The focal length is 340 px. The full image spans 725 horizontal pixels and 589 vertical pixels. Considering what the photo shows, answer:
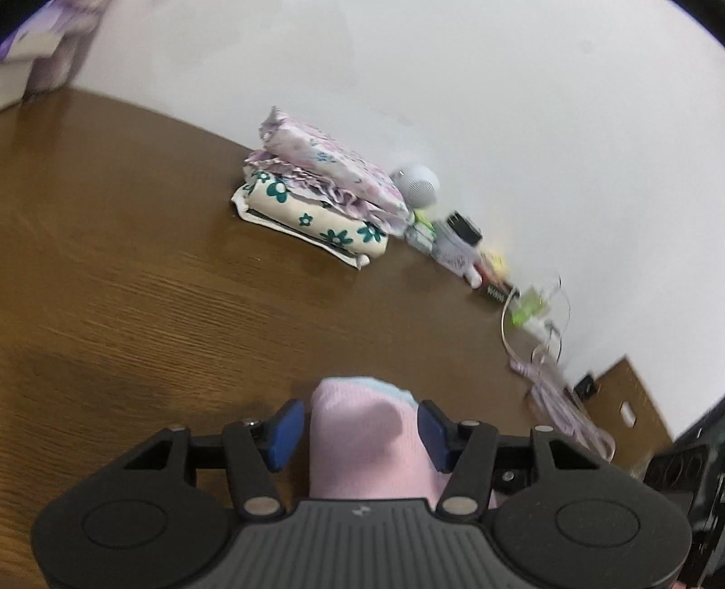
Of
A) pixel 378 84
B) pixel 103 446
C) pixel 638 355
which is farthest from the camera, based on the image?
pixel 638 355

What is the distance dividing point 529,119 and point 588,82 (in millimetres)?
202

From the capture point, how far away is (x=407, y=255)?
549mm

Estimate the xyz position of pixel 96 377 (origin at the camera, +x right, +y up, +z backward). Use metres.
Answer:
(-0.133, -0.025, -0.128)

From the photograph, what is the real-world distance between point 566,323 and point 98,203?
123.7 cm

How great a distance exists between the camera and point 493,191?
0.64 m

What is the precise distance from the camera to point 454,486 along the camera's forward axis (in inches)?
2.62

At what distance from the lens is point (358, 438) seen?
162 millimetres

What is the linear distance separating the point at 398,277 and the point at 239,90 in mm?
387

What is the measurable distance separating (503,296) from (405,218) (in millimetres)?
455

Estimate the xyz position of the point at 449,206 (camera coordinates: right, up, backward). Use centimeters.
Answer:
(17.8, 25.1, -64.5)

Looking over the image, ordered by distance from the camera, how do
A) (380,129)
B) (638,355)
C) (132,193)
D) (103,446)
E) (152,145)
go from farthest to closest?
(638,355) > (380,129) > (152,145) > (132,193) > (103,446)

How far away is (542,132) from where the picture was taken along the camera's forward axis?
1.775 feet

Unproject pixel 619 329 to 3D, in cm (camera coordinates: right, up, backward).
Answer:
(112.3, -0.5, -115.9)

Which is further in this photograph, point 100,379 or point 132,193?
point 132,193

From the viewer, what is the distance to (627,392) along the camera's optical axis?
3.010ft

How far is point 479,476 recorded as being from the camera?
0.07 m

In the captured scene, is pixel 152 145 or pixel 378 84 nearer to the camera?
pixel 152 145

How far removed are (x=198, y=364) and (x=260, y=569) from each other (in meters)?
0.16

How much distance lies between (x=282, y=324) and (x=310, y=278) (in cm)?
8.0

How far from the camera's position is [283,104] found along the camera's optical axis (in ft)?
1.43

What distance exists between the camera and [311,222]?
13.04 inches

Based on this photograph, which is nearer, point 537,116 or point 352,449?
point 352,449
